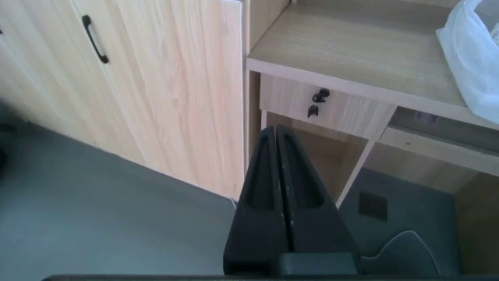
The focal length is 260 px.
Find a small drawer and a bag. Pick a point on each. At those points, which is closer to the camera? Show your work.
Small drawer: at (355, 115), depth ≈ 55.0 cm
Bag: at (468, 44), depth ≈ 42.1 cm
Compare the depths: 42.1 < 55.0
Closer: bag
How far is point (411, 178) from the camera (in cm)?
117.7
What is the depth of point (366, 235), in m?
1.025
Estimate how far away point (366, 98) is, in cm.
50.9
